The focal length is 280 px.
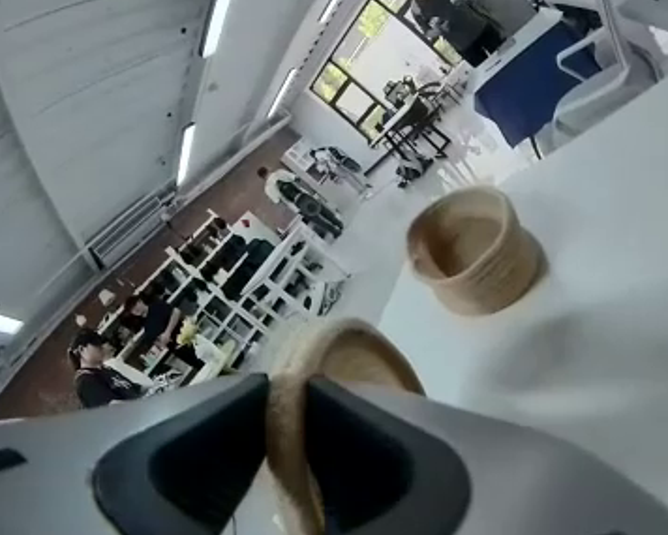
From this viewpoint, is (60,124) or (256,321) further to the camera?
(256,321)

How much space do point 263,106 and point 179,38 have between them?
2.590 meters

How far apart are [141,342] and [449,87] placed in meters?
6.263

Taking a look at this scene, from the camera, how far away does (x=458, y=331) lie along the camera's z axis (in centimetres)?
35.3

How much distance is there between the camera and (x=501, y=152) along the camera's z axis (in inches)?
83.63

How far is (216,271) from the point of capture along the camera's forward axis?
13.724 feet

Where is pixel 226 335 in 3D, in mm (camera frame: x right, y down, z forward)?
(-1560, 1019, 3939)

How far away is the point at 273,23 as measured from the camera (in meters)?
3.067

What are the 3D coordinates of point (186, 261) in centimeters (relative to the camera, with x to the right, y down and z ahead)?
(-223.4, -6.1, 395.7)

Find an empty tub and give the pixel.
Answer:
[477, 248]

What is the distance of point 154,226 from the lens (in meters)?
4.091

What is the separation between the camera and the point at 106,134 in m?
2.082

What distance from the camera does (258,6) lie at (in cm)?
249.4

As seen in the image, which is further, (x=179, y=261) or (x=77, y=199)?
(x=179, y=261)

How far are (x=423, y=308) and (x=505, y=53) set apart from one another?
1.833 metres

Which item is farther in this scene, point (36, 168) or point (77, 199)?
point (77, 199)

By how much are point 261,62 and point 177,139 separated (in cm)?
184.7

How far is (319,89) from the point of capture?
4487mm
